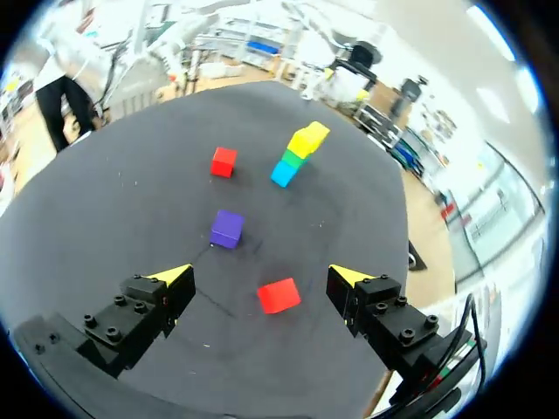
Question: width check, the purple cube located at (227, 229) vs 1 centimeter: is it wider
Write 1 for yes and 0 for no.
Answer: 1

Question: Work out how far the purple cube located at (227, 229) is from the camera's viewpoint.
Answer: roughly 0.190 meters

